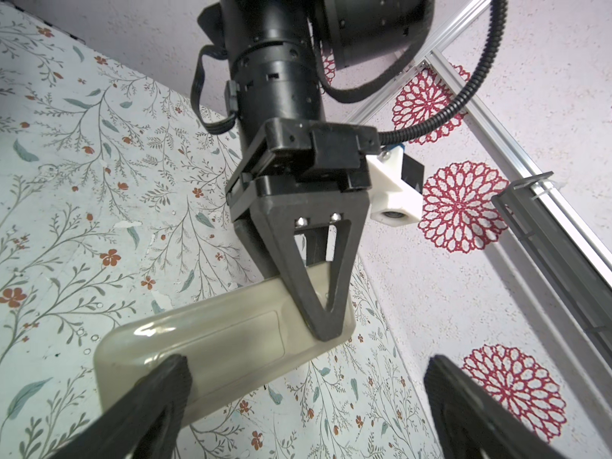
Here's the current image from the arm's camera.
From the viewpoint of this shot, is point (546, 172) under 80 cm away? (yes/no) Yes
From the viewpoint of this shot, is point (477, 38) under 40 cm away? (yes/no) No
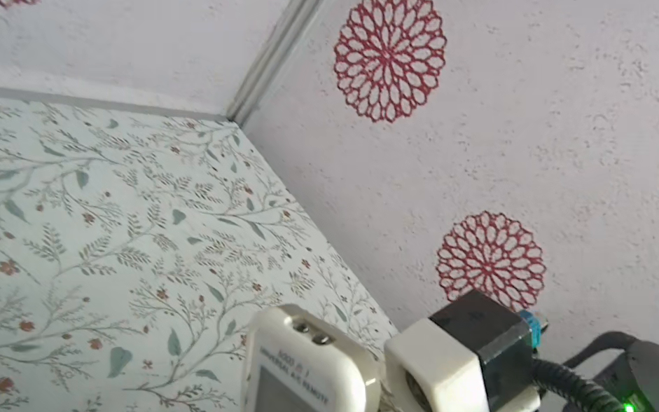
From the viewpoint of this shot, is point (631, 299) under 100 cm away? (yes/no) Yes
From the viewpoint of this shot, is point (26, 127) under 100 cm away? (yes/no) Yes
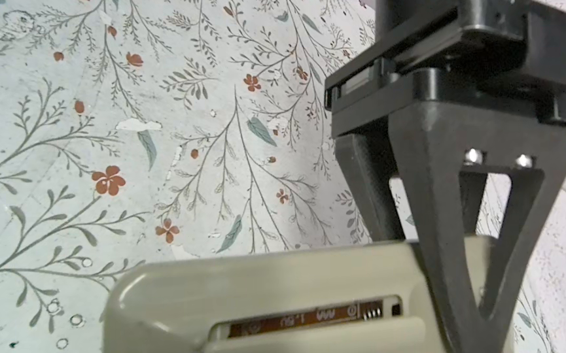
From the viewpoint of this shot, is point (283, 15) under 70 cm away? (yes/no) Yes
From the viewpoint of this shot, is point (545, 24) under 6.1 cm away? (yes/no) No
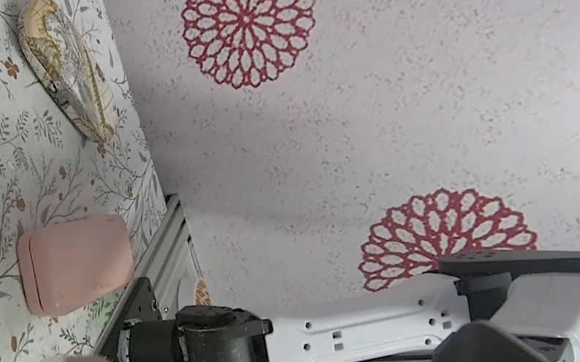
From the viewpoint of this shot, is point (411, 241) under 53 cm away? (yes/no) No
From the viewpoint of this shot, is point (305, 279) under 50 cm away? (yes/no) No
